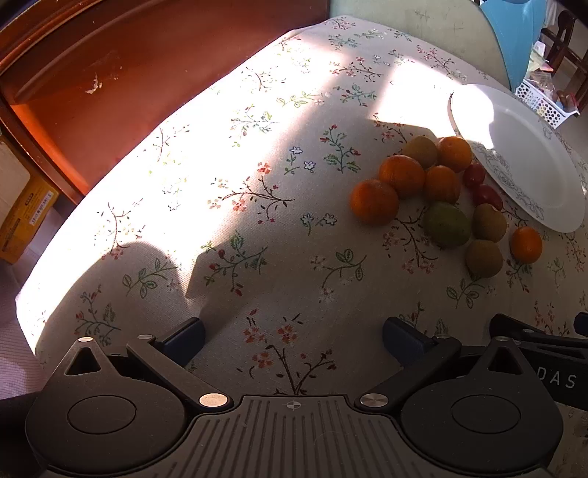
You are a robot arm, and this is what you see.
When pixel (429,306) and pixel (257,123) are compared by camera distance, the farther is pixel (257,123).
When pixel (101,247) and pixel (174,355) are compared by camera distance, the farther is pixel (101,247).
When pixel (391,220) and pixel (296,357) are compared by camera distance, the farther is pixel (391,220).
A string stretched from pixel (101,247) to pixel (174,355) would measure 12.2 centimeters.
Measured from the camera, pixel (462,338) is 14.7 centimeters away.
